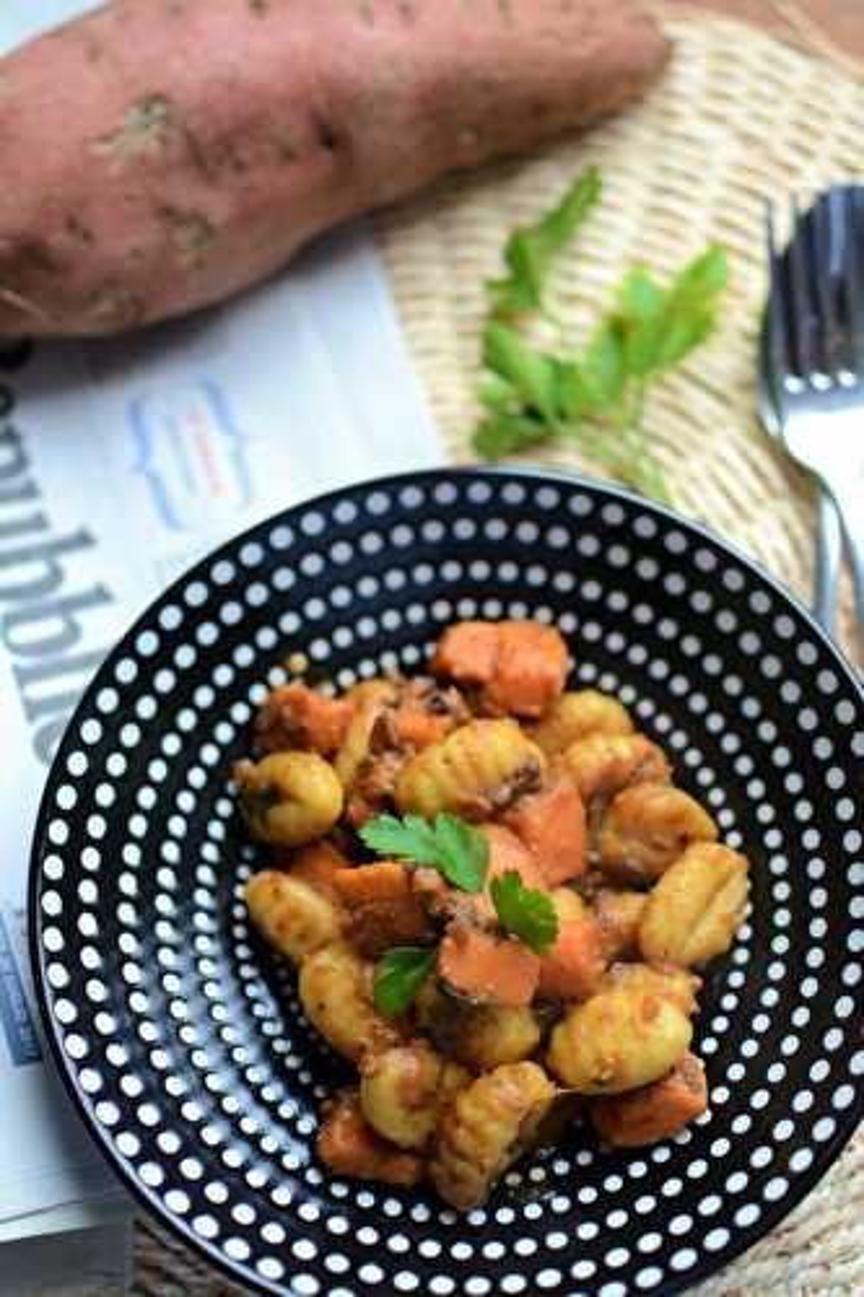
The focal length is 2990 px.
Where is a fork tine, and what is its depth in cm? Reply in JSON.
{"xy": [774, 307], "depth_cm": 77.5}
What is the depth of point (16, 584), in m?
0.76
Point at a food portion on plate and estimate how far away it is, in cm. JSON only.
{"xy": [486, 909], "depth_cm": 66.0}
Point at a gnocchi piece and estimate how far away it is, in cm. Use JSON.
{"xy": [489, 1132], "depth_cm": 64.6}
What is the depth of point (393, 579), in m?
0.73
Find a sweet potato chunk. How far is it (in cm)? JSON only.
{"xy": [507, 665], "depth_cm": 71.1}
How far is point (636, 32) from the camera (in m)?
0.81
